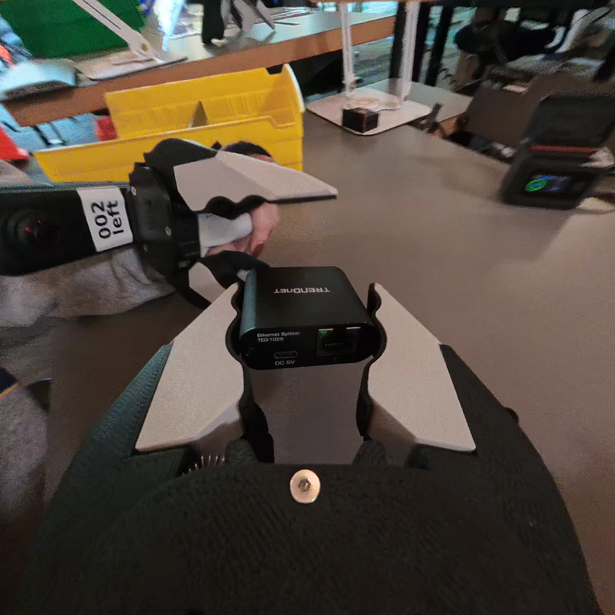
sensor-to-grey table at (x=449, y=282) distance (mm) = 247
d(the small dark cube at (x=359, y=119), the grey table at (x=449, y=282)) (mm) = 362
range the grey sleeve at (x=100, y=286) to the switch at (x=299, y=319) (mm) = 237
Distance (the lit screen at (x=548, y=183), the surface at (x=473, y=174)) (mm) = 97
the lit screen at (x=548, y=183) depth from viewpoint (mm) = 276
